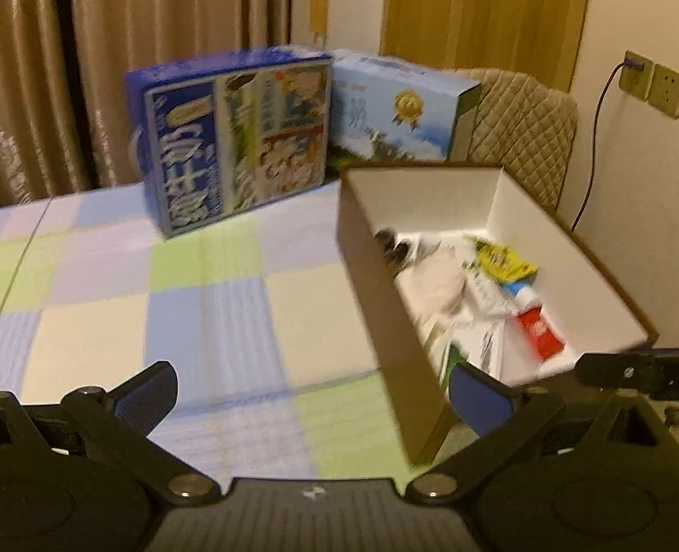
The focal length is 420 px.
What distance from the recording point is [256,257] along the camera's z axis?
21.43 inches

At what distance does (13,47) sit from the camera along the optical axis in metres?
0.97

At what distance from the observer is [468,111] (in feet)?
1.91

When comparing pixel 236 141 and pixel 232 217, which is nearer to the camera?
pixel 236 141

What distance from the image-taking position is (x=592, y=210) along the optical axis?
0.86m

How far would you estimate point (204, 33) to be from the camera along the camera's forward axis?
4.149 feet

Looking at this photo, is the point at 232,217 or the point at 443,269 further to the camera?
the point at 232,217

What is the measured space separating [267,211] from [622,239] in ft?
2.51

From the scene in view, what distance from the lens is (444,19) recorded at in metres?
0.65

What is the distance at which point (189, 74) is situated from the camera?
1.427 feet

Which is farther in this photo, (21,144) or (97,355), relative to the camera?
(21,144)

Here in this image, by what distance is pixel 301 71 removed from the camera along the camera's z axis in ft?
1.74

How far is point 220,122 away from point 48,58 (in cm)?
113.6

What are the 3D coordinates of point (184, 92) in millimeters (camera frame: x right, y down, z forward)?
(-184, -220, 441)

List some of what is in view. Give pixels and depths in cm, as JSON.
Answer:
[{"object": "brown cardboard box", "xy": [380, 295], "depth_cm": 39.6}, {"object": "yellow snack pouch", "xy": [503, 261], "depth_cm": 53.0}, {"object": "checked tablecloth", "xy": [112, 301], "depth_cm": 45.6}]

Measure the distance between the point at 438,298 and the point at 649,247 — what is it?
2.015ft

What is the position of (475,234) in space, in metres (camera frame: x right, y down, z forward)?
(0.212, -0.063, 0.623)

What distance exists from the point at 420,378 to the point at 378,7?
0.64 metres
